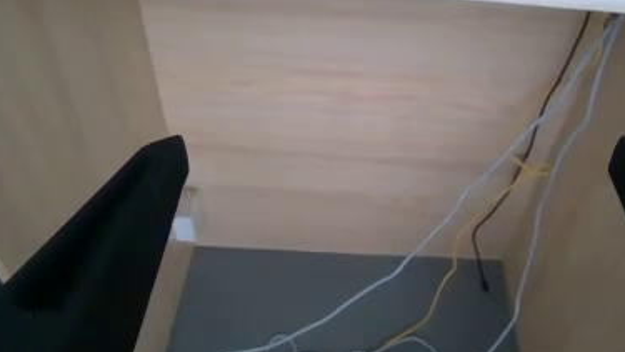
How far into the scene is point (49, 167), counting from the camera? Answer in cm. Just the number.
67.4
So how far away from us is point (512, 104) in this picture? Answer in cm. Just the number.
98.2
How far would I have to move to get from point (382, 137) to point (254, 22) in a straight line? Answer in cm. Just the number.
32.1
